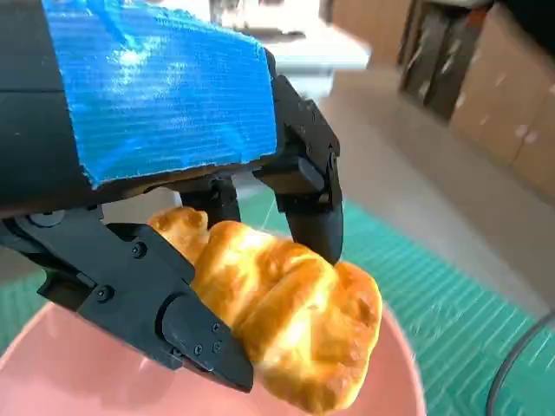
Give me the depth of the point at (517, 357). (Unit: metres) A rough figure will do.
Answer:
0.26 metres
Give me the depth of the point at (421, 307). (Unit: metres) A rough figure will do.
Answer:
0.30 metres
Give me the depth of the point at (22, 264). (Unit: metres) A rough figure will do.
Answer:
0.33 metres
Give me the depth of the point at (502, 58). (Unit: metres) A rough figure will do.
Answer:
1.92 metres
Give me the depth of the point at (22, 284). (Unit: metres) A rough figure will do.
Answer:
0.31 metres
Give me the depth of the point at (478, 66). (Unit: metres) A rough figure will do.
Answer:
2.07 metres
